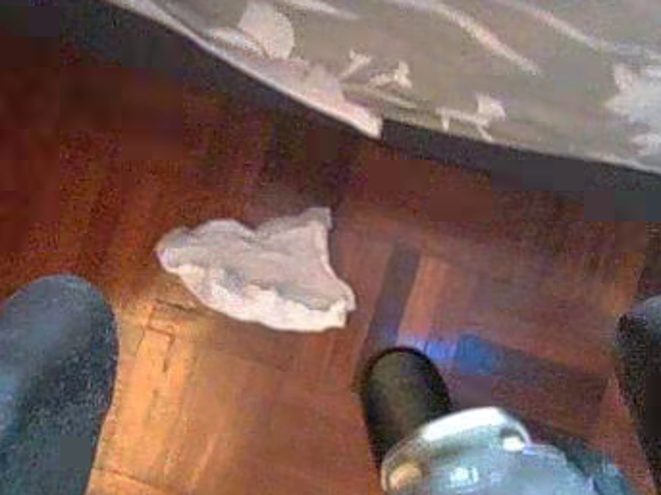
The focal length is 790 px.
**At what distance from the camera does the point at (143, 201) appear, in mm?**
About 674 mm.

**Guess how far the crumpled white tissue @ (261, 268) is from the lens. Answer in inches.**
Its depth is about 25.7 in.

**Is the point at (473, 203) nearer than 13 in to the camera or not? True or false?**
False

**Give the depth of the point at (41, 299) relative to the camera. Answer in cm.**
I'd estimate 8.9 cm.

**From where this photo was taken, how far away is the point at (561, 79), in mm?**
That's 359 mm.

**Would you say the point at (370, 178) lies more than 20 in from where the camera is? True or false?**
True

